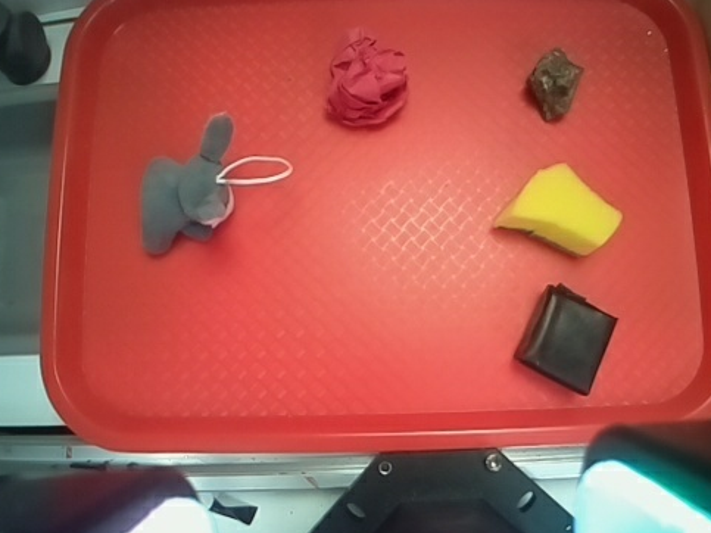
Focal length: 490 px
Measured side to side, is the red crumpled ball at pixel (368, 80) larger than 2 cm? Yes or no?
Yes

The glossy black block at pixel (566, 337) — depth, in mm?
271 mm

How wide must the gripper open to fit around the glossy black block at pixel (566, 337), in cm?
4.5 cm

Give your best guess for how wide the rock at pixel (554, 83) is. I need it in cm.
3.1 cm

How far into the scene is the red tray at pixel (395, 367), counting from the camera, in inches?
11.4 in

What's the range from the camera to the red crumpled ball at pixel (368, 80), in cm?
27.2 cm

